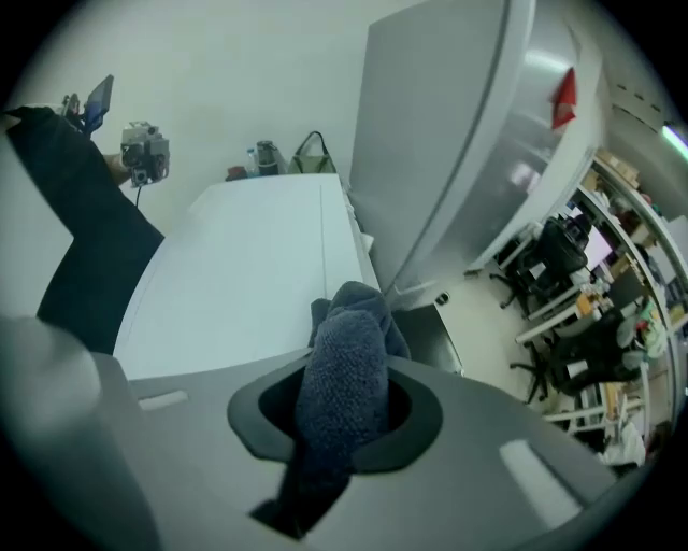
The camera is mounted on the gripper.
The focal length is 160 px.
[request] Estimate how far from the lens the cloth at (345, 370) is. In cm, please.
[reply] 6.3 centimetres
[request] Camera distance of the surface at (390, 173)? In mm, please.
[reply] 449 millimetres
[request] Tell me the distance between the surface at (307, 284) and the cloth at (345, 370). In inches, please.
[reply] 3.9 inches
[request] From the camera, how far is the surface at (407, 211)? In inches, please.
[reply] 16.9 inches
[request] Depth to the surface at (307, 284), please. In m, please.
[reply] 0.152 metres
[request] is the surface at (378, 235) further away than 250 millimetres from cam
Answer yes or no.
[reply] yes
